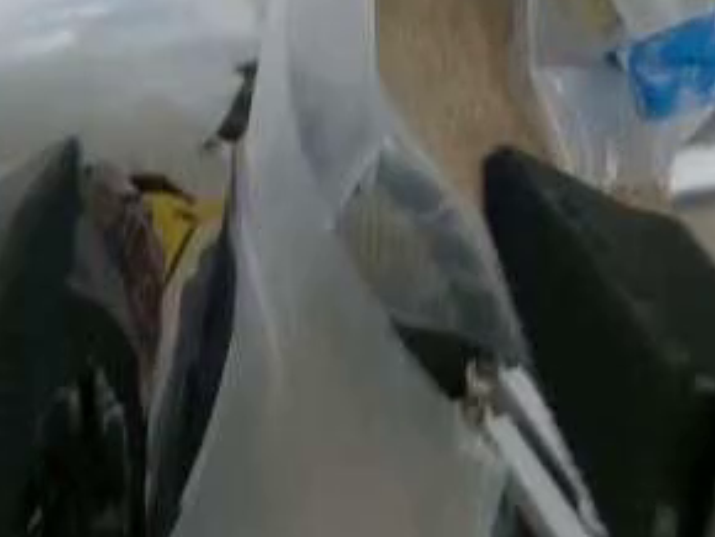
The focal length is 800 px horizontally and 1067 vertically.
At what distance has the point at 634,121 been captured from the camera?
67.0 centimetres

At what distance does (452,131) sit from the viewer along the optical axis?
27.20 inches

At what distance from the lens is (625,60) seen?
659 mm

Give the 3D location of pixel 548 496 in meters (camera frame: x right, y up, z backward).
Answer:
(0.041, -0.037, -0.190)

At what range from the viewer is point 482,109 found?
27.84 inches

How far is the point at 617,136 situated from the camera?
2.254ft

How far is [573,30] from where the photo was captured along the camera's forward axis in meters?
0.694

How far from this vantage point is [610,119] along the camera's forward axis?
686mm

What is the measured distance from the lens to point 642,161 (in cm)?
68.5

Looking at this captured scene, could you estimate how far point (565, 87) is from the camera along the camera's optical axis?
0.695m
